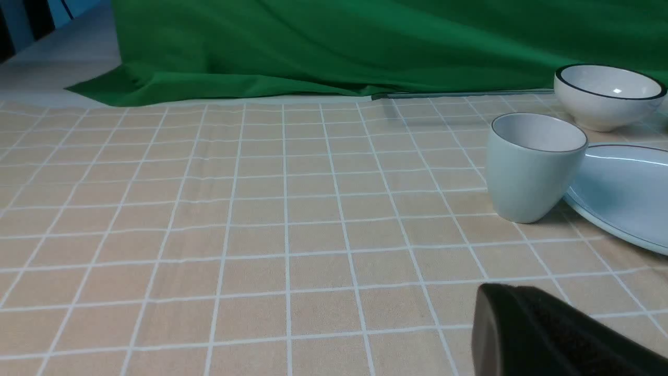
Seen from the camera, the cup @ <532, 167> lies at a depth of 14 in.
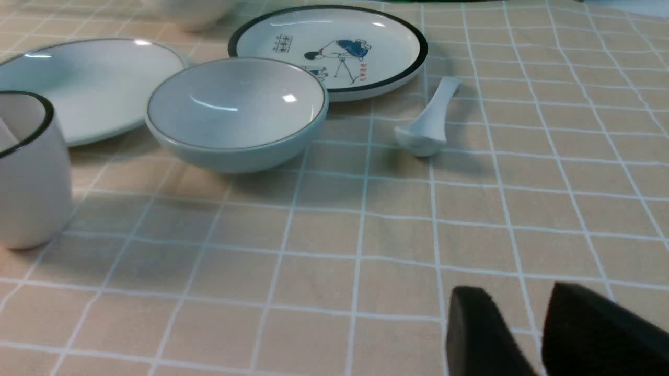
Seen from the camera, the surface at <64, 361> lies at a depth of 9 in.
